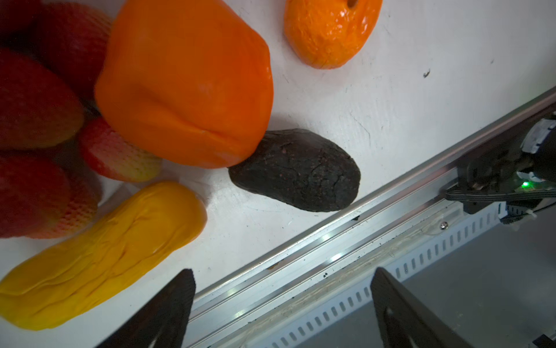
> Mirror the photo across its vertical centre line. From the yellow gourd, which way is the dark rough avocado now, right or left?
left
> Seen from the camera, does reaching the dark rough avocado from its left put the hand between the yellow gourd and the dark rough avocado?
yes
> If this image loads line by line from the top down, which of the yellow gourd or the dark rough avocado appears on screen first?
the dark rough avocado
